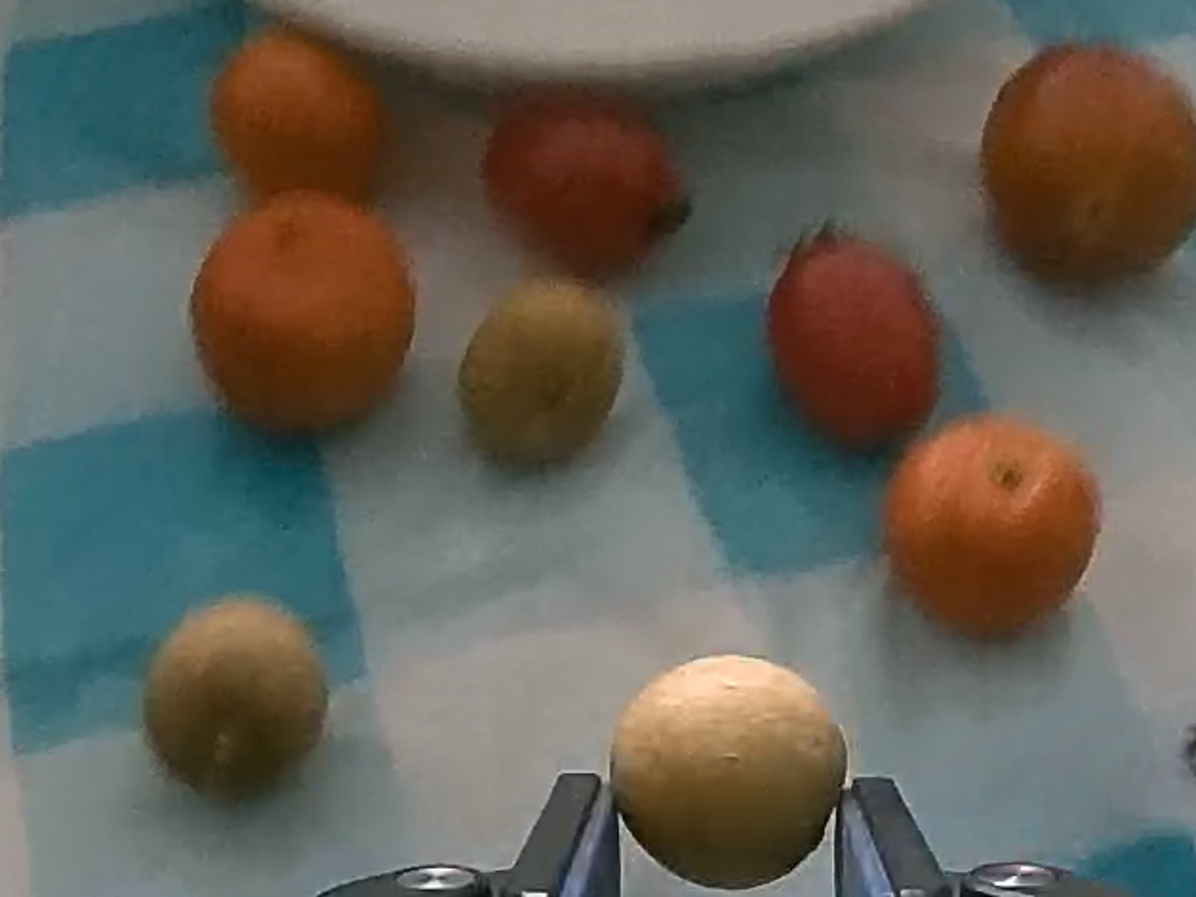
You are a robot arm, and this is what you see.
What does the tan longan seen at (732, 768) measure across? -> About 2.4cm.
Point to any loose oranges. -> (303, 311)
